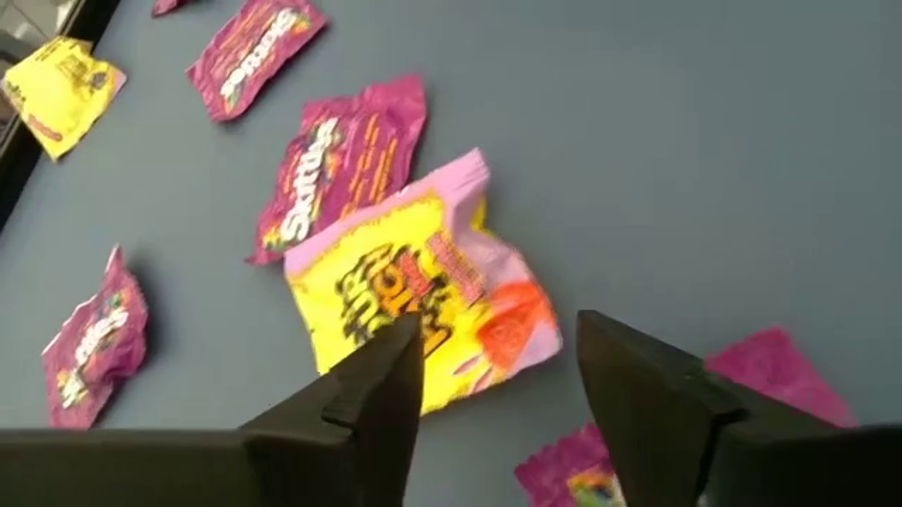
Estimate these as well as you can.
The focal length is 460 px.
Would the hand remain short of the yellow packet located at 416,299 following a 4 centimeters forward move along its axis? no
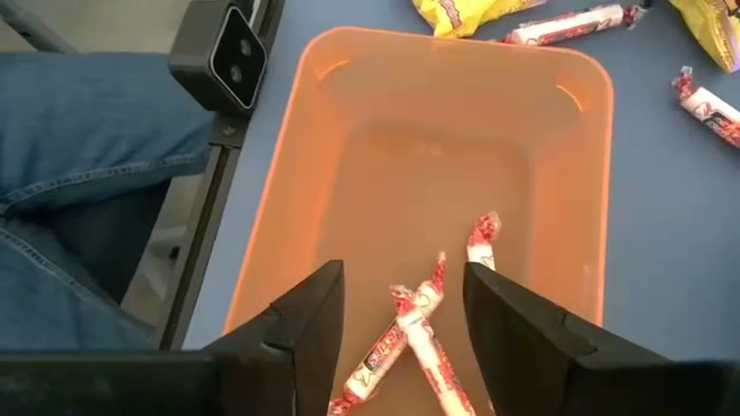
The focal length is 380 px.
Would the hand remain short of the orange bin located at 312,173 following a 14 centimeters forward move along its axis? no
